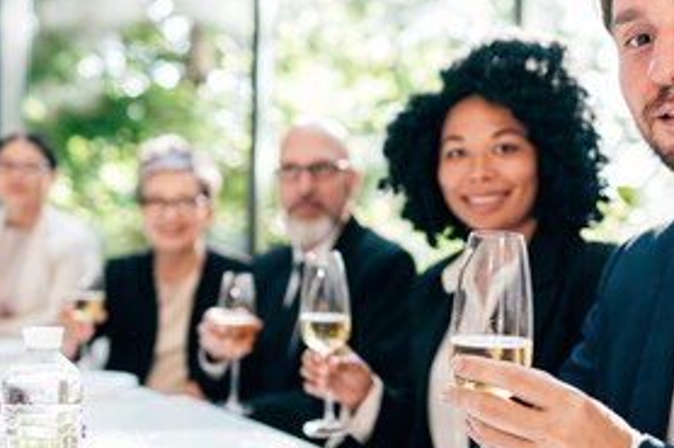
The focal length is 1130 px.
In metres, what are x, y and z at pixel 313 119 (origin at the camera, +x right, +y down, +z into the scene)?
(-0.07, -0.33, 3.59)

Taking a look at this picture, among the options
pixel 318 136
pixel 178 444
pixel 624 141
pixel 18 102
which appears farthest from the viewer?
pixel 18 102

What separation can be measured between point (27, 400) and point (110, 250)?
495 cm

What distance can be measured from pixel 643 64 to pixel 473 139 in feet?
3.42

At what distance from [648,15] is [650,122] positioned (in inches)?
5.5

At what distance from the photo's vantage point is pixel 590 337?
5.74 ft

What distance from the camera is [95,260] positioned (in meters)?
4.80

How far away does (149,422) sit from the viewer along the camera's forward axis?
7.31 ft

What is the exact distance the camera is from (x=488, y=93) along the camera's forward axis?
2541mm

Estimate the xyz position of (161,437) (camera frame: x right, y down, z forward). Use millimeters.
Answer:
(-315, 384, 2029)

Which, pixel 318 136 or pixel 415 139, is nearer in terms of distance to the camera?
pixel 415 139

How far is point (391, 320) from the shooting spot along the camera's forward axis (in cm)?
316

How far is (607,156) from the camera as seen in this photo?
2.61 m

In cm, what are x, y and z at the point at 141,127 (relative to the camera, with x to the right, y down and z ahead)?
(-107, -53, 627)

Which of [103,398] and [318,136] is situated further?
[318,136]

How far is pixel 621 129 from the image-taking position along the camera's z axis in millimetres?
4858

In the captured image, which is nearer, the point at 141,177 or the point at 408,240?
the point at 141,177

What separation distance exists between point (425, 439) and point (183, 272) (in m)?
1.68

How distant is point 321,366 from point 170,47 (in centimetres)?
398

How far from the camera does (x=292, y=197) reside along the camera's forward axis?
3520mm

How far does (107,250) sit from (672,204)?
9.96ft

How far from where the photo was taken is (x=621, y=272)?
5.65 feet

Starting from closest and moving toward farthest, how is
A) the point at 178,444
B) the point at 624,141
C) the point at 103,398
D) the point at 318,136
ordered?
the point at 178,444, the point at 103,398, the point at 318,136, the point at 624,141
